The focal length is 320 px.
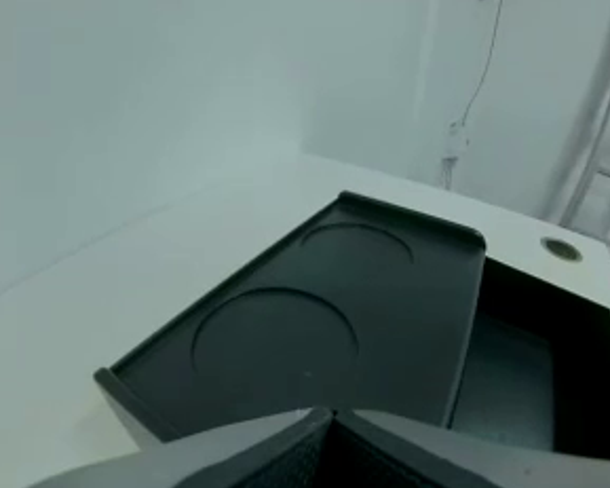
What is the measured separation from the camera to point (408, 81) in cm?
105.4

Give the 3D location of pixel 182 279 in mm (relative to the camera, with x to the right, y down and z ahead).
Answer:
(-118, 34, 297)

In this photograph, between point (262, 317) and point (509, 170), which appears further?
point (509, 170)

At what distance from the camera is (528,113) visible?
4.862 feet

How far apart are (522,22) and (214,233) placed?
1.940m

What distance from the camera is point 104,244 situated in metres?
0.344

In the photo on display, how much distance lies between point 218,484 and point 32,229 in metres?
0.345

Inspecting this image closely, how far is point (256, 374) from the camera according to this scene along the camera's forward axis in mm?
136

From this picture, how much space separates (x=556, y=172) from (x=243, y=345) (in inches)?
82.50

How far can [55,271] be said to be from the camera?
0.296 metres

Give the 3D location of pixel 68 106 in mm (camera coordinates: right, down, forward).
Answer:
(-236, -138, 268)

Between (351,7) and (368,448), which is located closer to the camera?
(368,448)

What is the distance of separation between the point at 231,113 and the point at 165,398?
1.437ft

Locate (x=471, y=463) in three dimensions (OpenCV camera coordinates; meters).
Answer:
(0.039, 0.051, 0.059)

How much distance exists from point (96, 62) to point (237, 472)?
0.376 m

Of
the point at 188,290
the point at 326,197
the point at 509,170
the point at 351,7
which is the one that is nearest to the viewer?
the point at 188,290

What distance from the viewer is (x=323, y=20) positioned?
56.0 cm

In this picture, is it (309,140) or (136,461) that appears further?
(309,140)

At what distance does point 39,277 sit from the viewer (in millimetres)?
286

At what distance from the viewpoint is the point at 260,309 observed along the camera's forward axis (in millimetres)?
173

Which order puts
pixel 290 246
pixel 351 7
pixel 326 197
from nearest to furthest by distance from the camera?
pixel 290 246, pixel 326 197, pixel 351 7

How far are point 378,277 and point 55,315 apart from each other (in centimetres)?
27.9

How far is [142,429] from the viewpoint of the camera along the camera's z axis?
0.106m
